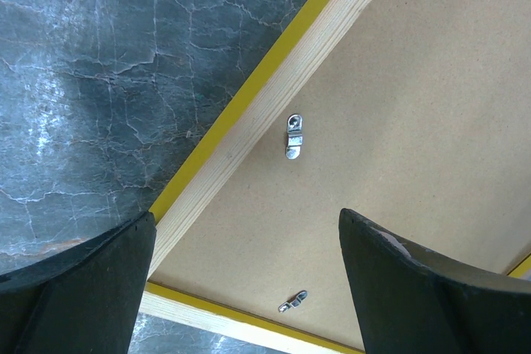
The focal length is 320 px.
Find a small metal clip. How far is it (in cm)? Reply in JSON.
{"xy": [296, 136], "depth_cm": 16.5}
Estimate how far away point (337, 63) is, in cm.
15.7
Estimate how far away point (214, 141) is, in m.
0.14
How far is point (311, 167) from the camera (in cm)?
17.8
